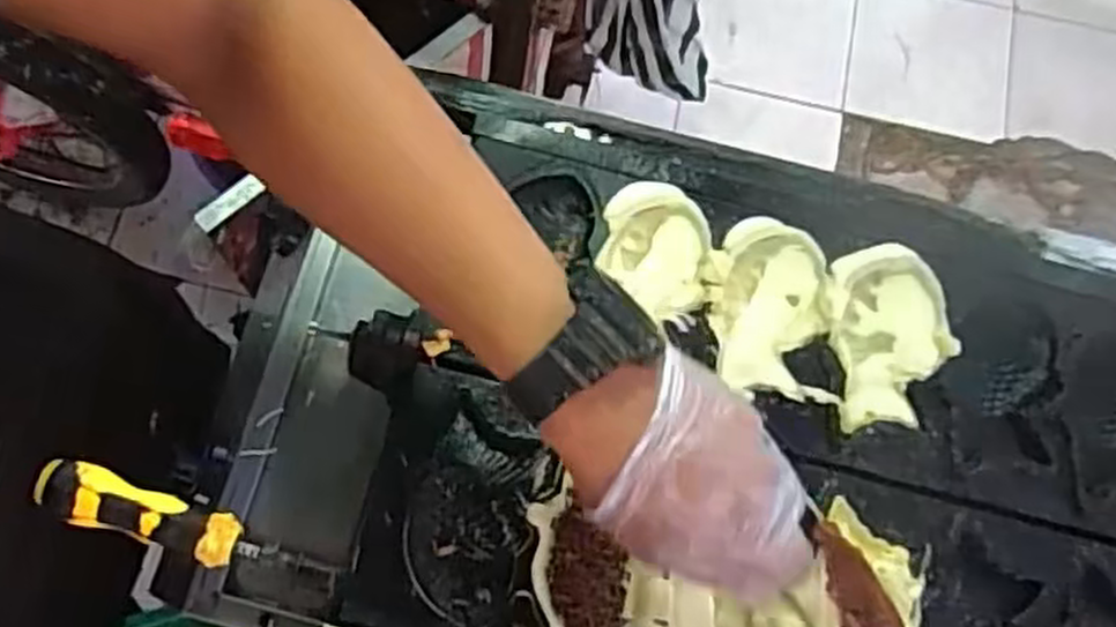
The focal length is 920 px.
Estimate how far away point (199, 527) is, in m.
0.520
